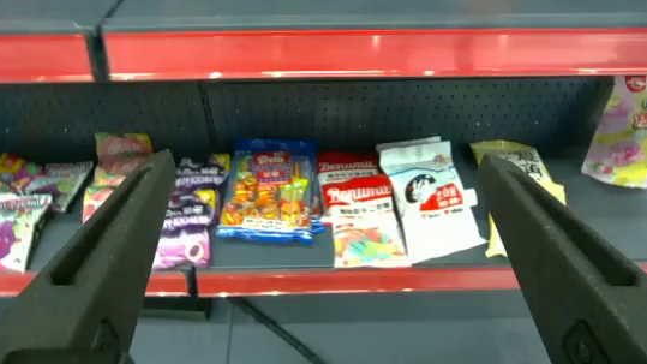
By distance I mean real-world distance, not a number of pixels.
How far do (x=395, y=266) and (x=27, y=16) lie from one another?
0.575 meters

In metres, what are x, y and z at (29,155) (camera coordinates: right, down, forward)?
(-0.626, -0.056, 0.798)

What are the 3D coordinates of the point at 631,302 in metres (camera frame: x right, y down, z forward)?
(0.058, 0.023, 0.078)

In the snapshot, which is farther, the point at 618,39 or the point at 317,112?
the point at 317,112

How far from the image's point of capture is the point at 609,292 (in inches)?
3.14

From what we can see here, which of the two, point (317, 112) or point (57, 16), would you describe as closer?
point (57, 16)

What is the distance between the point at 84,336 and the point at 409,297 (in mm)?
1014

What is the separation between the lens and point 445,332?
3.221 ft

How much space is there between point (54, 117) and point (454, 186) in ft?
2.542

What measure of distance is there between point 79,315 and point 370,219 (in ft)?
2.014

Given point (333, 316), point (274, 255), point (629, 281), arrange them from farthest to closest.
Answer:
point (333, 316)
point (274, 255)
point (629, 281)

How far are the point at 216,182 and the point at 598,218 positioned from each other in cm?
70.6

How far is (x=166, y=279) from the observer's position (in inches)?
24.56

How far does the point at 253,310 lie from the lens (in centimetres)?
97.1

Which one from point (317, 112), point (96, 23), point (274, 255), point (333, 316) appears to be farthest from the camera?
point (333, 316)

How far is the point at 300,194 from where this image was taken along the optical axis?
27.67 inches

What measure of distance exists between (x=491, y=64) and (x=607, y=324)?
0.327 m

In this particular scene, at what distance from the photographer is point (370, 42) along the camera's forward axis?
347 mm

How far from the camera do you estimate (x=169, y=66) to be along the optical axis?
342 mm

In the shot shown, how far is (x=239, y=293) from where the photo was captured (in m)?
0.633

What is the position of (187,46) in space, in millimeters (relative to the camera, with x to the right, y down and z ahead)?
(-119, -119, 338)

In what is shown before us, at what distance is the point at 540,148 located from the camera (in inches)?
33.69

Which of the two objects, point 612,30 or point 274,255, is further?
point 274,255
